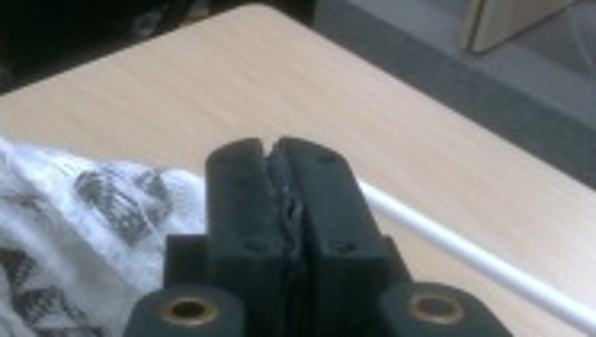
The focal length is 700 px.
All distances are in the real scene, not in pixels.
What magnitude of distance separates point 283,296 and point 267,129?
0.521 m

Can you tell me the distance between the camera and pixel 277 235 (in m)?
0.084

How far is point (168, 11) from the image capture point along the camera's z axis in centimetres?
157.3

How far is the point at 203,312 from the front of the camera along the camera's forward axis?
0.236ft

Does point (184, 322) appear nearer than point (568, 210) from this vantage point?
Yes

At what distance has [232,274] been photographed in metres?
0.080

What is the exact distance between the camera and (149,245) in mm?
119

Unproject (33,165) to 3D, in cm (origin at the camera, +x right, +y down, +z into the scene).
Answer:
(-4.9, -0.1, 12.4)

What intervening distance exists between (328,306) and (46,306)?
0.067m

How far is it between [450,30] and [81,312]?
1.941 metres

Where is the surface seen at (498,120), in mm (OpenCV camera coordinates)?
(453, -112, 1680)

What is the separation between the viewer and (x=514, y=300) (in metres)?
0.489

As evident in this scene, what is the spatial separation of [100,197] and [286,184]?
41mm

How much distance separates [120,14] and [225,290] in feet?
4.825

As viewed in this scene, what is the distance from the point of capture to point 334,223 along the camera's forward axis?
8.6cm

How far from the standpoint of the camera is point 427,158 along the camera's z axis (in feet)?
1.946

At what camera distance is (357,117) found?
0.627 metres

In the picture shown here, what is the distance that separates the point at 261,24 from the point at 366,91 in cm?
15.2

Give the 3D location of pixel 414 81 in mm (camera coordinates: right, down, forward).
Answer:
(280, -214, 1767)
